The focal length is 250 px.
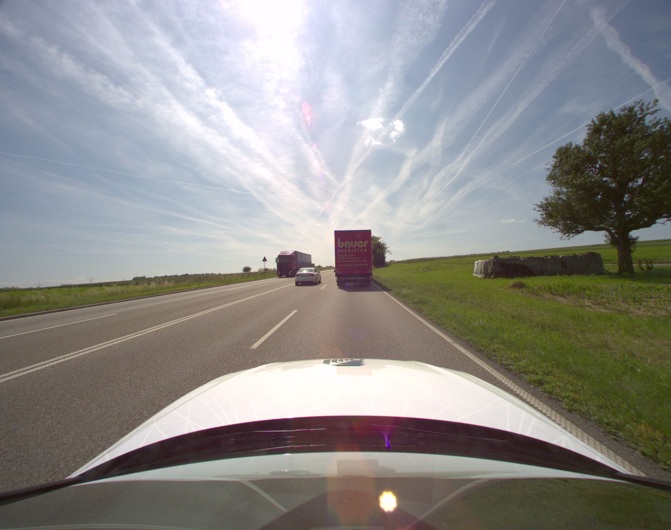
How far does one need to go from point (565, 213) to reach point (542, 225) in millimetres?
3327

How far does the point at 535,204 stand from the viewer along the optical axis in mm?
21466

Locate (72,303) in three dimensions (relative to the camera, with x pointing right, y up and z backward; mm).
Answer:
(-11755, -1753, -11022)

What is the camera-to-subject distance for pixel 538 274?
1950 cm

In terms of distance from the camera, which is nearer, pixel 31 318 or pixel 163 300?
pixel 31 318

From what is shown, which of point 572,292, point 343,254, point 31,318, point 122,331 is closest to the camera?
point 122,331

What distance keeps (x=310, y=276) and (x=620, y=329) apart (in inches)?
622

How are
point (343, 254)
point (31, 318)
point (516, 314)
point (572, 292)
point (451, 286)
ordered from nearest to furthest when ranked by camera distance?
point (516, 314), point (31, 318), point (572, 292), point (451, 286), point (343, 254)

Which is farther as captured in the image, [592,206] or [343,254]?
[592,206]

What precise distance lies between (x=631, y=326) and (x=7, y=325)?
646 inches

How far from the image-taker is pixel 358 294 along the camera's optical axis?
512 inches

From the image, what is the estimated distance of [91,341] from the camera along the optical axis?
17.8 feet

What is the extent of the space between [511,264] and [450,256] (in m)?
63.6

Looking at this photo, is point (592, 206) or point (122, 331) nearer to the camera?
point (122, 331)

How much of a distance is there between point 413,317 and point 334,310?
266 centimetres

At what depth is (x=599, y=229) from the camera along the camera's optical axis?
19080 millimetres

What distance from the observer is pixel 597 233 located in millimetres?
17782

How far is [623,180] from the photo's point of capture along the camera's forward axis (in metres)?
16.8

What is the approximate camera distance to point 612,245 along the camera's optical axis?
61.5 ft

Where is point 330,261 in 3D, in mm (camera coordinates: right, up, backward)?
(-649, 123, -17540)

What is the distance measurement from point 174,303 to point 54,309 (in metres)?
4.11

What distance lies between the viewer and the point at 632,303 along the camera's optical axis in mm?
9606

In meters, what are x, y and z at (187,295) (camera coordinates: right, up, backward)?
(-8.89, -1.86, -14.65)
